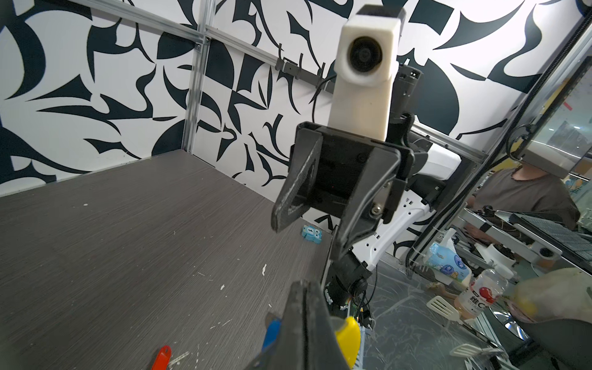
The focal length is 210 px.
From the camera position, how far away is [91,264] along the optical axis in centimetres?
40.5

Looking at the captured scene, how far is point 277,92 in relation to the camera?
2.466 ft

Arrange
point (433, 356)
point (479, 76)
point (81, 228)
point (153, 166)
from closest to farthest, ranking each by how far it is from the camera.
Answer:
1. point (81, 228)
2. point (433, 356)
3. point (479, 76)
4. point (153, 166)

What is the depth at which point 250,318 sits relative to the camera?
1.428ft

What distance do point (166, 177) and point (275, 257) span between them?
45.3 cm

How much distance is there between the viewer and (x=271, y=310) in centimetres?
46.5

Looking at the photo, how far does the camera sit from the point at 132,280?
0.409m

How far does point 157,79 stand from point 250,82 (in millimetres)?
304

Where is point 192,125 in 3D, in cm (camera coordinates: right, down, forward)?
(-47.5, -20.8, 88.1)

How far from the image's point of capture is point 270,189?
88.5cm

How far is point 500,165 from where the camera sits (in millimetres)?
593

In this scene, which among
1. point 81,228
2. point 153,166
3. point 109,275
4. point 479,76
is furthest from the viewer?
point 153,166

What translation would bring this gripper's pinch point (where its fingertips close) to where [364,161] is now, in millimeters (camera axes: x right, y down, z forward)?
(48, -62, 65)

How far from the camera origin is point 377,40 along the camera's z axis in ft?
0.374

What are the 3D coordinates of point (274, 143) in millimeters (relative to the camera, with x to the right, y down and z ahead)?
(-115, -122, 816)

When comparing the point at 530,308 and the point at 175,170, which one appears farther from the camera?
the point at 530,308

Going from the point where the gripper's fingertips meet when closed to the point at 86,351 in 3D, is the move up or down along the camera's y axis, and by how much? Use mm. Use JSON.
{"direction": "down", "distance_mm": 195}

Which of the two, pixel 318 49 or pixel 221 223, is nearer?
pixel 221 223

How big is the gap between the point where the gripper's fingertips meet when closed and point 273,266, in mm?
511

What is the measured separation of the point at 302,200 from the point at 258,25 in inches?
29.69

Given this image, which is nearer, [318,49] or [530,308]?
[318,49]

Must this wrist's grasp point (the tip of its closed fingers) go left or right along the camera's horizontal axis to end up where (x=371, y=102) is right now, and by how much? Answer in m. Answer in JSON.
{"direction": "right", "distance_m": 0.050}

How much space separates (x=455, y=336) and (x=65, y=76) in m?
1.193

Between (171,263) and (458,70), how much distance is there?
88.2cm

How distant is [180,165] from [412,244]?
920 mm

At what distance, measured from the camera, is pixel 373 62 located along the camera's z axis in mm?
124

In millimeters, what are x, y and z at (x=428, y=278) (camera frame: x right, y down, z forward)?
(455, 348, 753)
